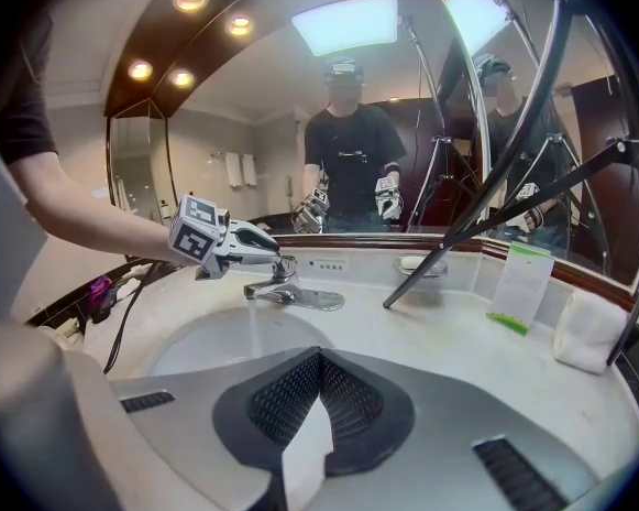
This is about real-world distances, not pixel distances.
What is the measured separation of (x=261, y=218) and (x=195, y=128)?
3.953 ft

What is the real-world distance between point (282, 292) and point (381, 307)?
219 millimetres

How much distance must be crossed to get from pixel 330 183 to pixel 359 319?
0.853 m

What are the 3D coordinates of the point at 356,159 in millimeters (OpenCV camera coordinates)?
(204, -534, 842)

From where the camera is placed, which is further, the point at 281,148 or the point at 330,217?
the point at 281,148

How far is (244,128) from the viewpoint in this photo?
159.0cm

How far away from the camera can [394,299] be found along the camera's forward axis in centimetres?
28.9

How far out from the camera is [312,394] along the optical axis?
0.090 m

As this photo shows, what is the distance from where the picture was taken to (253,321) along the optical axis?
338 millimetres

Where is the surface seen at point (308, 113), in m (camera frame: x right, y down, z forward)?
(-0.135, -1.680, 1.649)

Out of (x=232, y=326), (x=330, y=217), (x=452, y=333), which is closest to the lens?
(x=452, y=333)

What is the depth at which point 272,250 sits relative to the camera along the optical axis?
1.065ft

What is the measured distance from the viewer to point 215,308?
15.47 inches

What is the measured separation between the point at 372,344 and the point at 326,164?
956 millimetres

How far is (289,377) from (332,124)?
1082 mm

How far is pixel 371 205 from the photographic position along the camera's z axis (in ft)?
3.015

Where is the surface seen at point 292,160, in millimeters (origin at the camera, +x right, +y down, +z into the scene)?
(-319, -1103, 1779)

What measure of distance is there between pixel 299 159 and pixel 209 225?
6.090 ft

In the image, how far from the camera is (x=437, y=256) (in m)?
0.187

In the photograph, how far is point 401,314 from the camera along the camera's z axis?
296mm

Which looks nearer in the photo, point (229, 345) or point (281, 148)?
point (229, 345)

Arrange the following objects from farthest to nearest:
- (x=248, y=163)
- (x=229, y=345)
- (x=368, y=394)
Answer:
1. (x=248, y=163)
2. (x=229, y=345)
3. (x=368, y=394)

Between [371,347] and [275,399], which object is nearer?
[275,399]
